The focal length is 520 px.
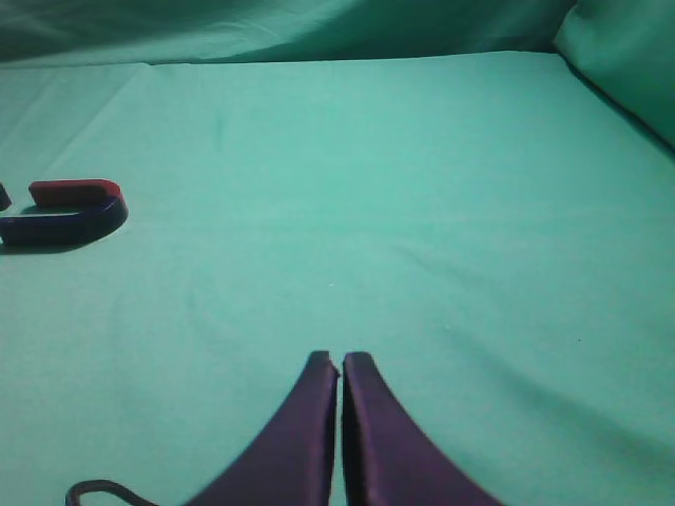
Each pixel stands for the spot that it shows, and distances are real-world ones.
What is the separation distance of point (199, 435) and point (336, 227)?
0.167 m

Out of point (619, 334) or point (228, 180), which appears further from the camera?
point (228, 180)

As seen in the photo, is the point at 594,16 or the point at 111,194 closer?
the point at 111,194

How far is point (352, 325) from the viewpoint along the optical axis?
0.295 m

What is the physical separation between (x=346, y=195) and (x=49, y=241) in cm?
20.8

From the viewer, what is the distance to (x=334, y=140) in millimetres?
459

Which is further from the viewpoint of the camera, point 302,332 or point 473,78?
point 473,78

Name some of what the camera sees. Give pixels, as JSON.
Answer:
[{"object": "thin dark cable", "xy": [96, 486]}]

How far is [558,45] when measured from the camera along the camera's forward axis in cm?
64.1

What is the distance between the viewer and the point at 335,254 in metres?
0.341

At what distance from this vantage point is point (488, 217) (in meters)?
0.369

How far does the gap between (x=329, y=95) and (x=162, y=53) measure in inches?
8.95

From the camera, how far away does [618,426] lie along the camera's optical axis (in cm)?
24.6

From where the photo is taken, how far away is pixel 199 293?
316 mm

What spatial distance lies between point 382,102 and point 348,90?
0.146ft

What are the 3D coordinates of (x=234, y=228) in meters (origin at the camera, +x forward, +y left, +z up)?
(0.364, 0.074, 0.004)

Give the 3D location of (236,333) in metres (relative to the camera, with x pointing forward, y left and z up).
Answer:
(0.292, 0.058, -0.056)

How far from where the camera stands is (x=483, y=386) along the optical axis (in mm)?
263
